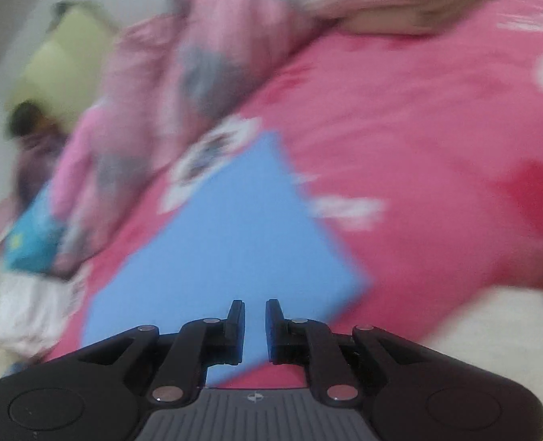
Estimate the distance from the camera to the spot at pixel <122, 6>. Approx. 69.3 inches
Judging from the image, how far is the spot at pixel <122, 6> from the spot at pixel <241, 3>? Approx. 84.8 inches
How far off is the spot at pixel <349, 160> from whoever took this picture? Approx. 9.4 inches
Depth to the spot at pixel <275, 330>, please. Approx. 3.8 inches
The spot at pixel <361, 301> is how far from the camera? Approx. 6.3 inches
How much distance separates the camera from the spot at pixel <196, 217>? Approx. 14.3 inches
